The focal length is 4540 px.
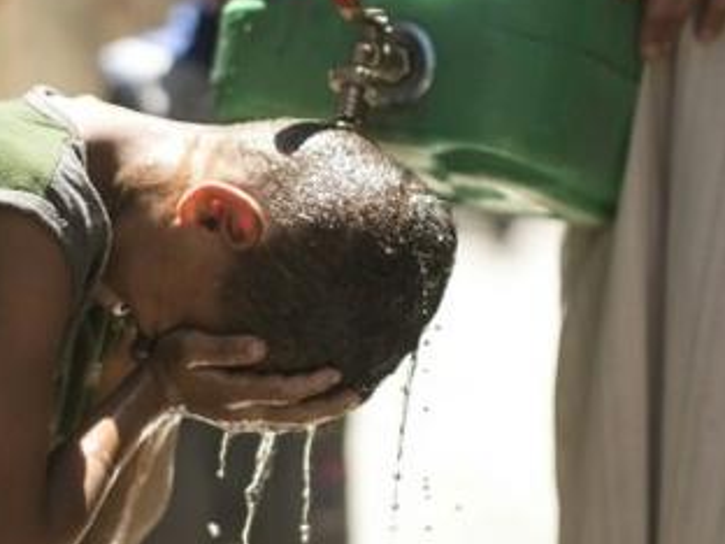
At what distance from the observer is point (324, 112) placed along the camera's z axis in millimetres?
4991

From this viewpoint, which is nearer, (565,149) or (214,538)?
(565,149)

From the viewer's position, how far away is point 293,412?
4.44 metres

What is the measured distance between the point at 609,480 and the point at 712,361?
21 centimetres

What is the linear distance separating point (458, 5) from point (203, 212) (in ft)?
2.07

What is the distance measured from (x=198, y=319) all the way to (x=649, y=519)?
0.83m

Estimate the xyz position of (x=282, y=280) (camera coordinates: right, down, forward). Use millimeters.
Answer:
(-76, 8, 4287)

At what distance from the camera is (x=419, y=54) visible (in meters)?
4.83

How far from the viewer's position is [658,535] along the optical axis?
16.4 ft

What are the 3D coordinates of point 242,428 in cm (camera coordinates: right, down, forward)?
(-12, 16, 459)

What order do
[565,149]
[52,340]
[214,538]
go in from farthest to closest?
[214,538]
[565,149]
[52,340]

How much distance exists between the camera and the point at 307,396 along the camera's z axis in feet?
14.4

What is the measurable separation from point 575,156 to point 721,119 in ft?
0.53

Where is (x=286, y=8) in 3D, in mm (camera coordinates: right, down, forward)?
(-83, -290, 4988)

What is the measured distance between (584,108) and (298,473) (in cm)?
292

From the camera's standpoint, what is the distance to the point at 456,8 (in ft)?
15.9

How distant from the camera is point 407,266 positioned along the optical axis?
4316 millimetres

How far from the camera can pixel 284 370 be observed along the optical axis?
4.37 metres

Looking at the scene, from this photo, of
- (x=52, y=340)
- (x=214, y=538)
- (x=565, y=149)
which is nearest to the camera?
(x=52, y=340)

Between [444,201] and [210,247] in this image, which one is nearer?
[210,247]

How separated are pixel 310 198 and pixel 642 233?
797 mm

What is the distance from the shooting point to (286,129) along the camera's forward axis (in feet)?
14.6

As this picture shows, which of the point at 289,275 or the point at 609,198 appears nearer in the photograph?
the point at 289,275
